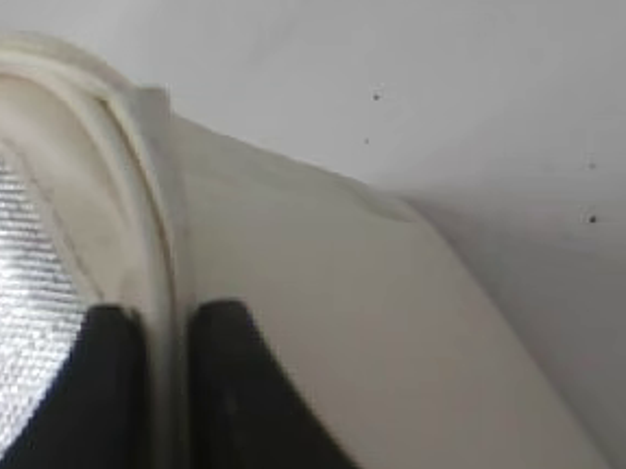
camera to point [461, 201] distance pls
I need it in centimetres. 27.1
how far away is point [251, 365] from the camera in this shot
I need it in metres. 0.101
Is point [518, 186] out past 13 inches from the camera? no
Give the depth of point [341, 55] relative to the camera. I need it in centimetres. 29.1
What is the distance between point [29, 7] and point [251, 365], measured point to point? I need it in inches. 10.8
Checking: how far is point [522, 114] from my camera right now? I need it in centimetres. 26.8
